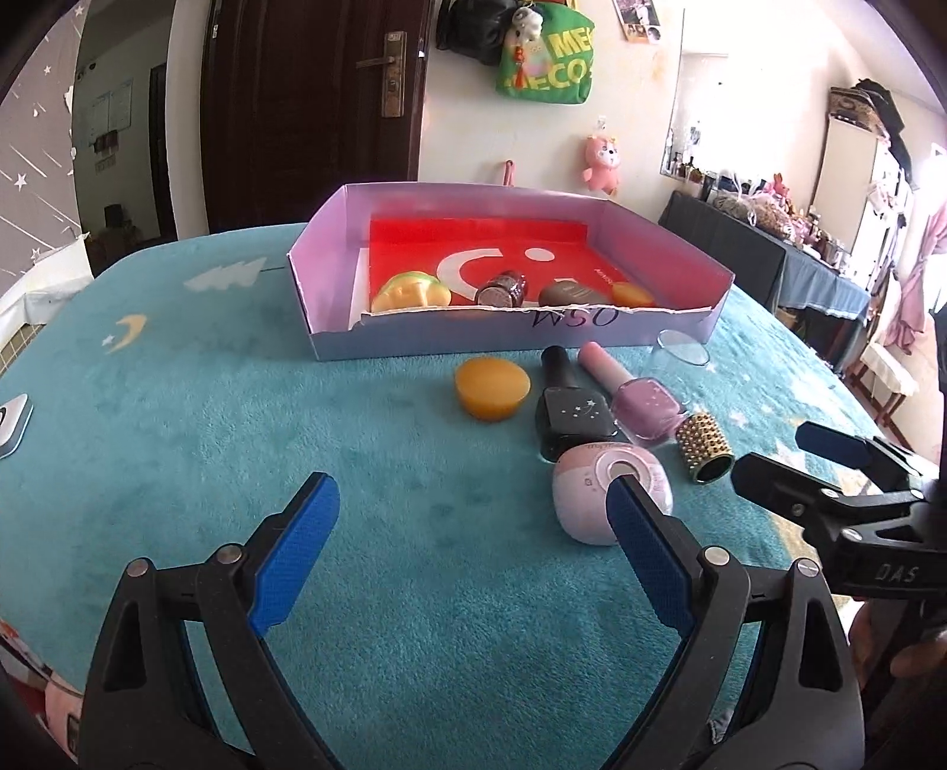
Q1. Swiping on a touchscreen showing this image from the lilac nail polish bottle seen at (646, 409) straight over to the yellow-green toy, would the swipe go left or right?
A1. left

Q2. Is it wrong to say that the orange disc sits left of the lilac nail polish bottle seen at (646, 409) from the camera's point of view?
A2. no

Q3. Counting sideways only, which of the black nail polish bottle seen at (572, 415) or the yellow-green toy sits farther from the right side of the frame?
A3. the yellow-green toy

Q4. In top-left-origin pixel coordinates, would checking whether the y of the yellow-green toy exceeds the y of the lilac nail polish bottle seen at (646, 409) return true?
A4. no

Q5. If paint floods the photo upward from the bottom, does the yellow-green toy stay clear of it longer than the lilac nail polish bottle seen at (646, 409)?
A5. yes

